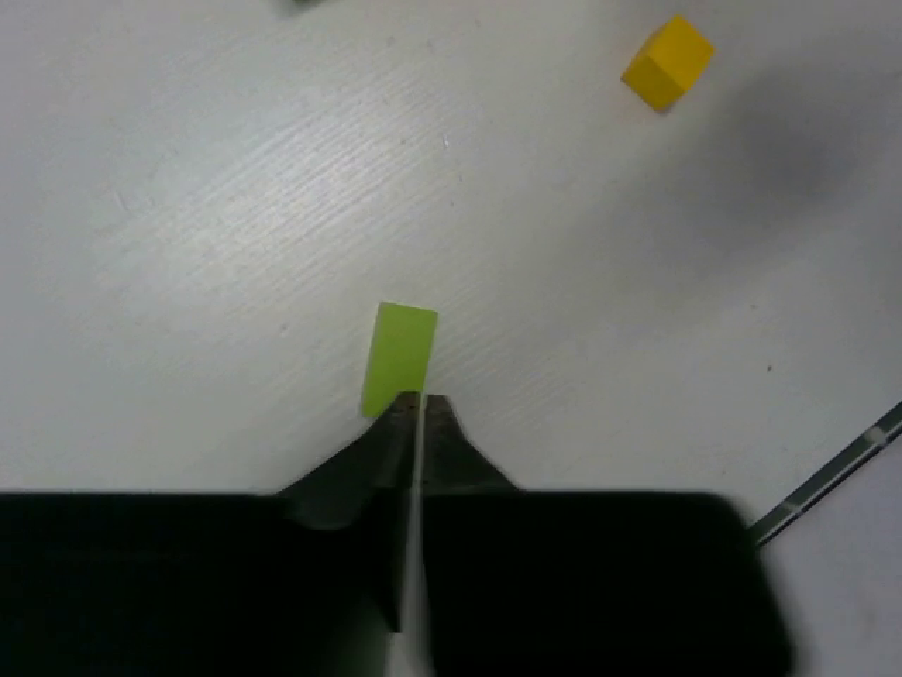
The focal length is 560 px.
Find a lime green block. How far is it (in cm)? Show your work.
Pixel: (405, 330)
Edges: (370, 358), (425, 368)
Size in the image = √((425 - 370)² + (368 - 358)²) = 56 px
True size ≈ 2.5 cm
Distance = focal length × true size / size in the image = 560 × 2.5 / 56 = 25.0 cm
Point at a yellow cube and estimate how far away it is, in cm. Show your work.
Pixel: (668, 64)
Edges: (646, 43), (692, 85)
Size in the image = √((692 - 646)² + (85 - 43)²) = 62 px
True size ≈ 2.8 cm
Distance = focal length × true size / size in the image = 560 × 2.8 / 62 = 25.3 cm
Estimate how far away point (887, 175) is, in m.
0.298
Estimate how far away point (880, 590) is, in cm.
30.9
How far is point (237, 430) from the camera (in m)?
0.239
